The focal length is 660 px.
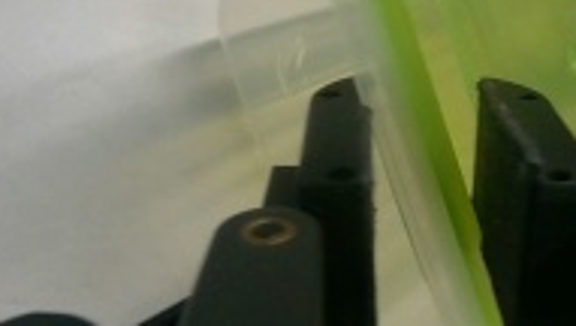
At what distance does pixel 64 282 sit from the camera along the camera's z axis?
0.391 ft

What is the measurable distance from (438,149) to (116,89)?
0.07 meters

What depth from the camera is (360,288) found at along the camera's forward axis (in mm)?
82

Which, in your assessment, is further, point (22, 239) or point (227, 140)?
point (227, 140)

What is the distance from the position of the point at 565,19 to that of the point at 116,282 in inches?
5.65

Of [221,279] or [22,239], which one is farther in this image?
[22,239]

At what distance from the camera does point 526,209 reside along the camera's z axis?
8.0 centimetres

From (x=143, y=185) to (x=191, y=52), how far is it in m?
0.04

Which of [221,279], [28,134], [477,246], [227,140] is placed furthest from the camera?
[227,140]

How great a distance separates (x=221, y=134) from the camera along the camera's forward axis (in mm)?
151

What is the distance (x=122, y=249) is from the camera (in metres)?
0.13

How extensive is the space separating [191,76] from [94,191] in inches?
1.44

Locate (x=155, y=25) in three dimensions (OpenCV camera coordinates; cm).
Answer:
(-2.9, -3.1, 15.1)

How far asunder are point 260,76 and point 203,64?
0.01m

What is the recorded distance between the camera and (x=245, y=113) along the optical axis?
157 mm

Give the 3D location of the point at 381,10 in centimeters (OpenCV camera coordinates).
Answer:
(1.5, -2.4, 10.4)

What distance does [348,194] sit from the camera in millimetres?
80

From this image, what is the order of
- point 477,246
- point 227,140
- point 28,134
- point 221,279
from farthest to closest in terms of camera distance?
point 227,140 > point 28,134 > point 477,246 > point 221,279

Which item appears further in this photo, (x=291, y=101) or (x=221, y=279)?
(x=291, y=101)

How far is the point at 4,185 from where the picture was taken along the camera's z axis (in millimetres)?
120

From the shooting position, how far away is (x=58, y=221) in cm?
12.3

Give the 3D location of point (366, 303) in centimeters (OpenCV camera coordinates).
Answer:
(1.0, 1.8, 8.2)

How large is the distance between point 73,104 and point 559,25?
0.14 meters
